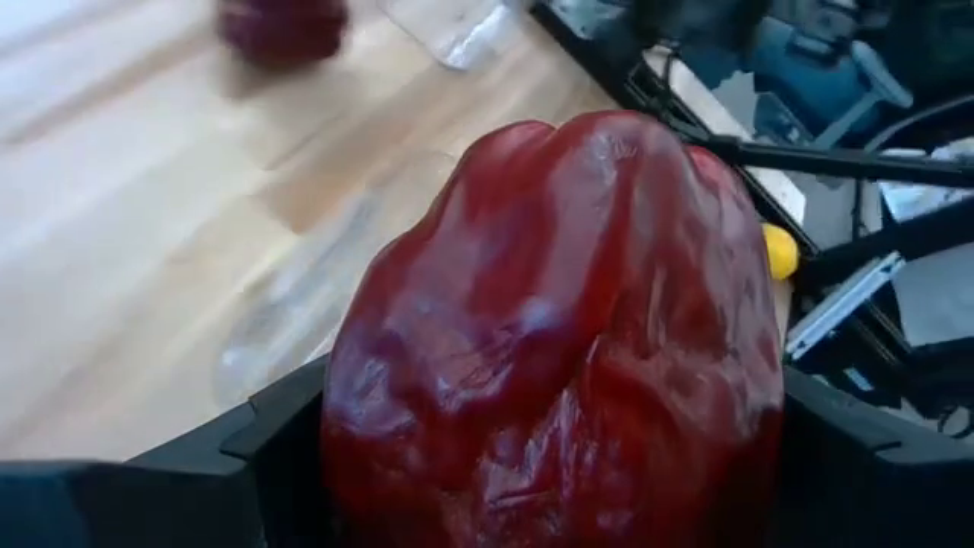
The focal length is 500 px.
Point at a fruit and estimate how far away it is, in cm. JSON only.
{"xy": [565, 335], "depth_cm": 6.5}
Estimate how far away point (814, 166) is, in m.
0.51
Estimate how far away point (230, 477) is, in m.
0.05
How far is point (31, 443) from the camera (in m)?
0.23
